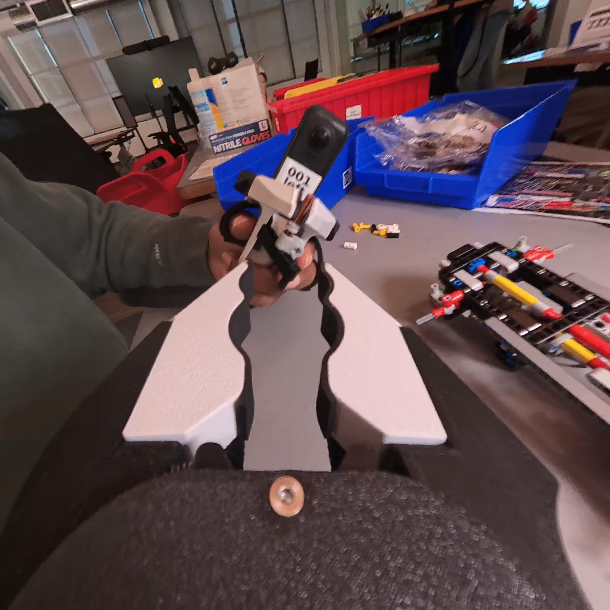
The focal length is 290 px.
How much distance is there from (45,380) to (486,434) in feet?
0.915

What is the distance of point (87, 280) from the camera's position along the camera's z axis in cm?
33.1

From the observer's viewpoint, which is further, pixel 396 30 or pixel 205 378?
pixel 396 30

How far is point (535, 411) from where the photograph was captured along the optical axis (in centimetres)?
20.8

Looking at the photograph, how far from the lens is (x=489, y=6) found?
8.211 ft

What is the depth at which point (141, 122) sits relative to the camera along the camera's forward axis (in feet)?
14.940

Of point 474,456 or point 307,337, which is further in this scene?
point 307,337

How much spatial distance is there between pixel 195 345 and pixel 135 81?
618.4 centimetres

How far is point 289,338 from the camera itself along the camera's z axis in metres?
0.299

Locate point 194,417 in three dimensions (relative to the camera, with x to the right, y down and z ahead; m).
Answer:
(-0.025, 0.025, 0.066)

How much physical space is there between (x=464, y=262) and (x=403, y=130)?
38.2cm

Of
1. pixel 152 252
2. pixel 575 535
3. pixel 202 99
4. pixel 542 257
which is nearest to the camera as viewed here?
pixel 575 535

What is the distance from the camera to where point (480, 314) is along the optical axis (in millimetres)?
228

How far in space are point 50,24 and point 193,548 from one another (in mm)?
7776

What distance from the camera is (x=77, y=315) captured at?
26.4cm

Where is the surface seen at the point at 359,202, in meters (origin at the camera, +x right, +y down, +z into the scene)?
(0.096, -0.187, 0.524)

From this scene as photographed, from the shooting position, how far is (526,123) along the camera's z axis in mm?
402

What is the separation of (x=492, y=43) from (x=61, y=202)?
3820 millimetres

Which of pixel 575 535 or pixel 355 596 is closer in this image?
pixel 355 596

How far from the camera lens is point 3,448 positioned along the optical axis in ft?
0.561

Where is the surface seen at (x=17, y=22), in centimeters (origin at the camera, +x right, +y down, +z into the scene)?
(-472.8, -465.3, 428.7)

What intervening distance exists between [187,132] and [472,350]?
550.4 centimetres

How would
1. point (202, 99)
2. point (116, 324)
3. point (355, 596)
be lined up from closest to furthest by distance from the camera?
1. point (355, 596)
2. point (116, 324)
3. point (202, 99)
